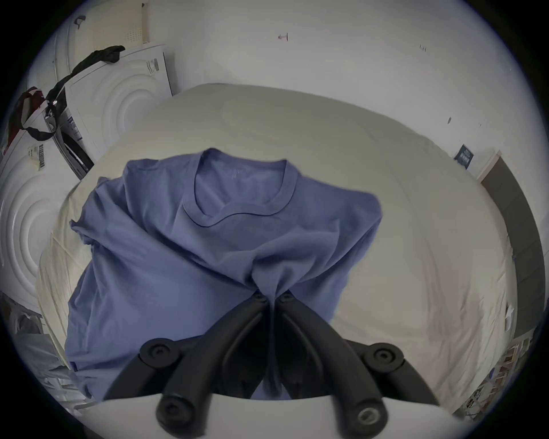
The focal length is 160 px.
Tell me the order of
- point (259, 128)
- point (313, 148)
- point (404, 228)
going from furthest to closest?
1. point (259, 128)
2. point (313, 148)
3. point (404, 228)

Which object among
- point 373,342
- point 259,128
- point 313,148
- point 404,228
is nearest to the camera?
point 373,342

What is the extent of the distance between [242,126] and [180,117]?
206 millimetres

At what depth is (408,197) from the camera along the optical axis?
23.7cm

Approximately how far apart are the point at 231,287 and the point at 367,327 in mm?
151

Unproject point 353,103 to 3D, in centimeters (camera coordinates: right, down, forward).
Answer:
(39.3, -58.6, 61.4)

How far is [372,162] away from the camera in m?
0.277

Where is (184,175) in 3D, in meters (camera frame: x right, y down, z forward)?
(-0.136, -0.067, 0.213)

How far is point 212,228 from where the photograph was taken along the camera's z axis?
17.6 centimetres

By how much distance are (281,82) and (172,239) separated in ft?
2.850

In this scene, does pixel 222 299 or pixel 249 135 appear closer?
pixel 222 299

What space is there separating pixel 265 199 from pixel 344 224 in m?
0.103

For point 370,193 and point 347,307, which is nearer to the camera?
point 347,307

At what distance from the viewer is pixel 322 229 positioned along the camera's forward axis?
178mm

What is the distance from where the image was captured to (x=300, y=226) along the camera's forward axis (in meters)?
0.184

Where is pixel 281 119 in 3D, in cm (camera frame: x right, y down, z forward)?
(1.5, -23.7, 33.4)

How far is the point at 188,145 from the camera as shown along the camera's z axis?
0.855ft

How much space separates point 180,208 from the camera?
18.2cm

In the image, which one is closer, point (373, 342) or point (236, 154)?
point (373, 342)

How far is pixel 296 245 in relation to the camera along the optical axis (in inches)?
6.14

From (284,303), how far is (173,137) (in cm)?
37.5

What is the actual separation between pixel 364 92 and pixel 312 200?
31.46 inches

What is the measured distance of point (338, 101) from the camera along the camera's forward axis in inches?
20.52
